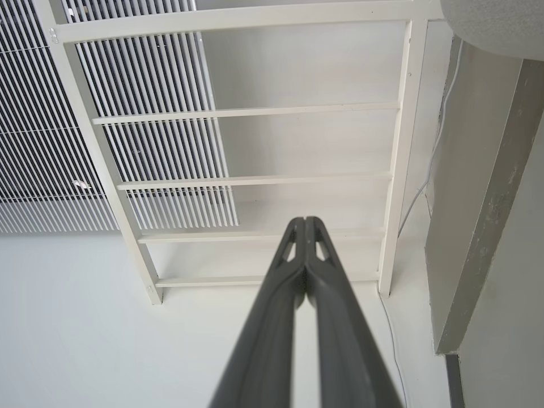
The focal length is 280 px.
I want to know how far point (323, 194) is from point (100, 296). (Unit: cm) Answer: 96.0 cm
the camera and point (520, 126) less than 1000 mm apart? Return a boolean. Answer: true
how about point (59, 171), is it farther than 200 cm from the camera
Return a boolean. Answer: false
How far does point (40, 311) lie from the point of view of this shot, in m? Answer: 1.136 m
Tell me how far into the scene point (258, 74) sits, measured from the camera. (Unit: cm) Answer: 91.2 cm
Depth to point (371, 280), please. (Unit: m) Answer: 0.982 m
